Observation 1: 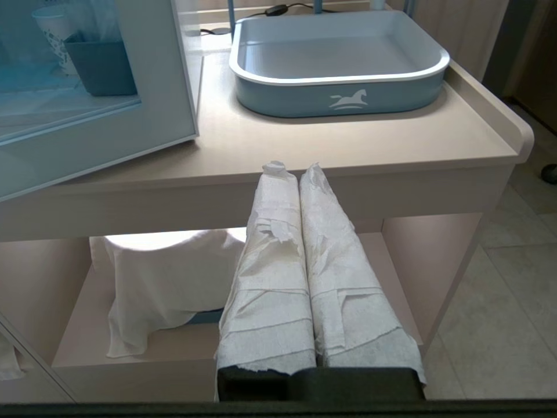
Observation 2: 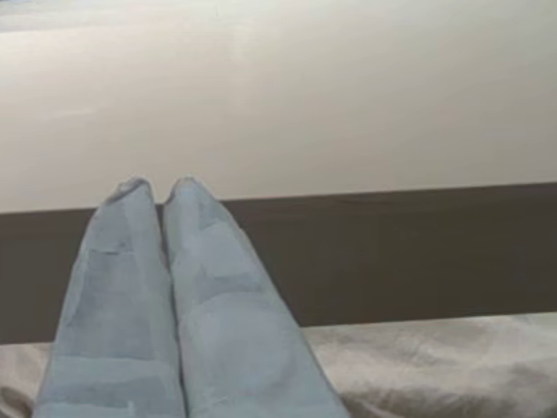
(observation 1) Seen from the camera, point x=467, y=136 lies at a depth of 0.523 meters.
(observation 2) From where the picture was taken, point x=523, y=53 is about 0.633 meters away.
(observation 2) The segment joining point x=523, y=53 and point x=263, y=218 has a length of 0.237 meters.
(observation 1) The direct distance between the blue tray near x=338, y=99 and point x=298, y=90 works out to 0.061 meters.
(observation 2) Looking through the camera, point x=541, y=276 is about 0.559 meters away.
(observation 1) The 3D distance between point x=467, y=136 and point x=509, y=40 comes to 2.197 meters.
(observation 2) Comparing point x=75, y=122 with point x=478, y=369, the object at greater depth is point x=478, y=369.
